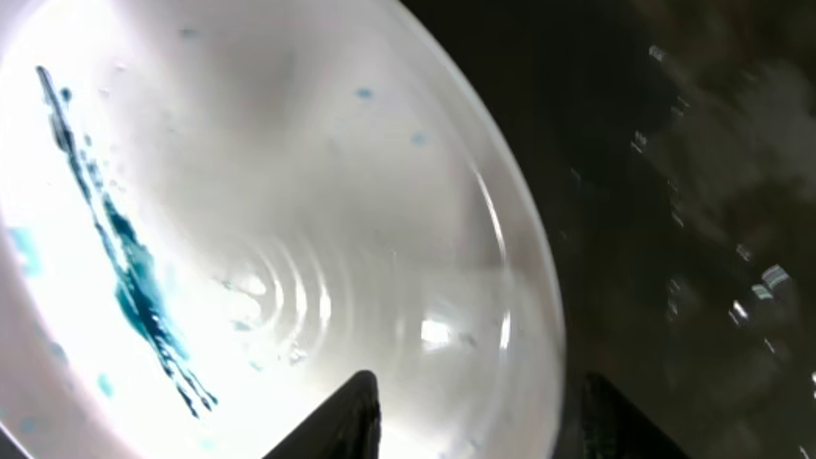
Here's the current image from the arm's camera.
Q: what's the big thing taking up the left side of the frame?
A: a white plate with teal marks
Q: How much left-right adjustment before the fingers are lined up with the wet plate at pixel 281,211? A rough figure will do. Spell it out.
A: five centimetres left
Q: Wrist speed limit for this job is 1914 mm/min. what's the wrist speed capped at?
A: 1914 mm/min
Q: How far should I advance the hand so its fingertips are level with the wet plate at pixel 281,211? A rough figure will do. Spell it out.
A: four centimetres
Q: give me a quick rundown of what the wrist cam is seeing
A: A white plate with concentric rings and scattered teal specks fills the left side, with a dark teal streak running across it. To the right is a dark, shiny surface with bright glints. Two black gripper tips poke in at the bottom edge.
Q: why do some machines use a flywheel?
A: A flywheel stores rotational energy and smooths out changes in speed.
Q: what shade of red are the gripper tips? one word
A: Black
